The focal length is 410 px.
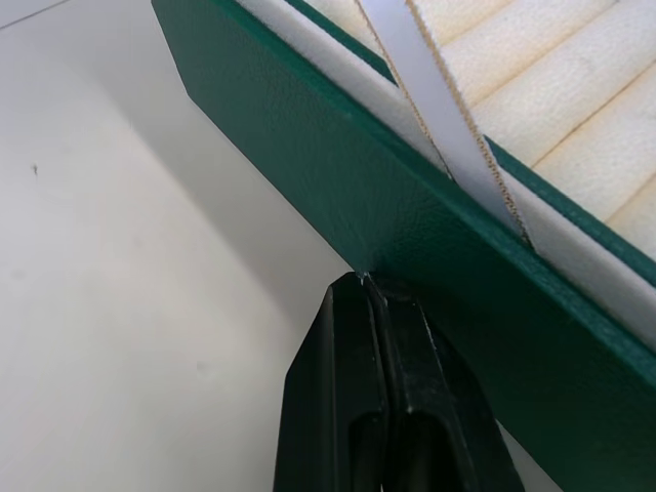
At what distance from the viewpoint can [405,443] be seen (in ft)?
0.187

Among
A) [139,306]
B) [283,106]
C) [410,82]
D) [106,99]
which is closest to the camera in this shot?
[410,82]

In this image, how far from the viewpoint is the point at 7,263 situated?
0.126m

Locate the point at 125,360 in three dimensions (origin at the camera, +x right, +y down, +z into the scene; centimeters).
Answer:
(-5.7, 3.2, 11.2)

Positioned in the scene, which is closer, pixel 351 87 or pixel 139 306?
pixel 351 87

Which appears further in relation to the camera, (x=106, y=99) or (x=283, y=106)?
(x=106, y=99)

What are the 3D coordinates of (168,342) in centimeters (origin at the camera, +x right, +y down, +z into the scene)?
(-4.5, 2.8, 11.4)

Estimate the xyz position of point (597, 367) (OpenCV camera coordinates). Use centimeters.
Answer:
(4.1, 1.9, 6.1)

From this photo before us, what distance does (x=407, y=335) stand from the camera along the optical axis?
2.56 inches

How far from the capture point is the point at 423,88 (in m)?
0.060

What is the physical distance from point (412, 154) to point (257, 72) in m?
0.044

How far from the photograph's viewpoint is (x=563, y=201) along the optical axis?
0.194 ft

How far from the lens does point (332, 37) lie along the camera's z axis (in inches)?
2.80

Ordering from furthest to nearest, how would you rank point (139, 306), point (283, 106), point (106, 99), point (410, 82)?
point (106, 99) → point (139, 306) → point (283, 106) → point (410, 82)

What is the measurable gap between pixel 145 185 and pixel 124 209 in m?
0.011

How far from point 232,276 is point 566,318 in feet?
0.294

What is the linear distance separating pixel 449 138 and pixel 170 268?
0.095m

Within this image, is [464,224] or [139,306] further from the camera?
[139,306]

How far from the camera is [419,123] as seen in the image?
64 millimetres

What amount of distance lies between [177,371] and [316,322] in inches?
2.35

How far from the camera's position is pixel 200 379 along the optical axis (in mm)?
109

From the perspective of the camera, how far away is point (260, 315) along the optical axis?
0.116 meters

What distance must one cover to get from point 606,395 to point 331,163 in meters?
0.065
